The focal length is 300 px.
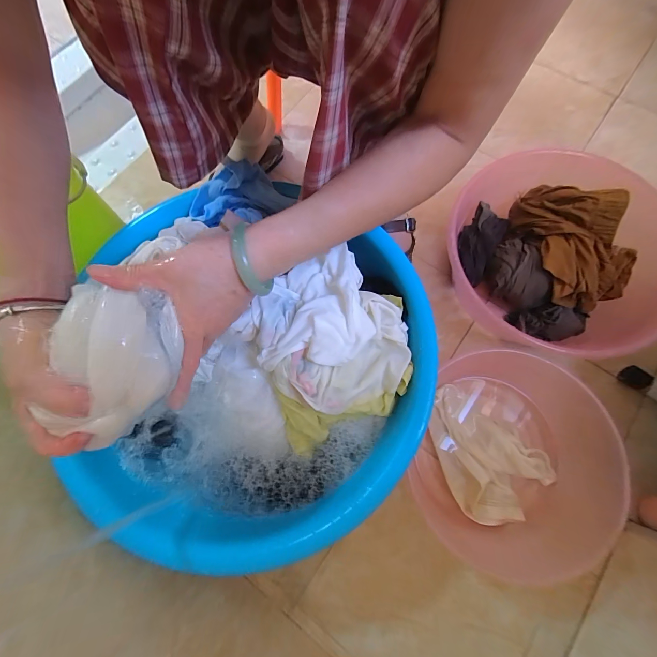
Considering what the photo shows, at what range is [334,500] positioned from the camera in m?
0.37

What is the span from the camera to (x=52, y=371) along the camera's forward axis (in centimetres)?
23.3

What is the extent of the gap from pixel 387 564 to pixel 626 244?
2.141 feet

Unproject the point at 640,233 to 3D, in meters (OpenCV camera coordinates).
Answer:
(0.511, -0.156, 0.498)

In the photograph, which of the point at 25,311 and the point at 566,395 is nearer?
the point at 25,311

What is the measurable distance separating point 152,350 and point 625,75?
43.28 inches

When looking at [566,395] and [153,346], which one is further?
[566,395]

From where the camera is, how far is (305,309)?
0.34 metres

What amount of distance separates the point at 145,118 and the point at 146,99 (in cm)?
2.4

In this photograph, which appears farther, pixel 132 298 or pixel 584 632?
pixel 584 632

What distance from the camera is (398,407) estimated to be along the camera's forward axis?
1.321ft

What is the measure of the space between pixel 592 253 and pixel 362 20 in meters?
0.49

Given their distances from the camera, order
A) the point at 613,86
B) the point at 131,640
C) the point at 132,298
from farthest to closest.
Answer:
1. the point at 613,86
2. the point at 131,640
3. the point at 132,298

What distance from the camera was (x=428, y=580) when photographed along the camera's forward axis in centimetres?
44.8

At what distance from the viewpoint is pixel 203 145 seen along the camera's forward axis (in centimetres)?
33.6

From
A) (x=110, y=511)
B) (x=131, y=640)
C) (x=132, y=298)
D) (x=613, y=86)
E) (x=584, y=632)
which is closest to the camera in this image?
(x=132, y=298)

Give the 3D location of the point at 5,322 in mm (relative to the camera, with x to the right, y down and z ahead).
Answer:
(-262, -5, 246)

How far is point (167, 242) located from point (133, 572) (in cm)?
37.5

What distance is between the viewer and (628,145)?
0.64 m

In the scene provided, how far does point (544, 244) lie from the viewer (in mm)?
499

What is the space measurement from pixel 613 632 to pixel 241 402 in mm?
593

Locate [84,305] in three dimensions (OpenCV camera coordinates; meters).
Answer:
(-0.200, -0.018, 0.248)

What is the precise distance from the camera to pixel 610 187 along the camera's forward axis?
1.589ft
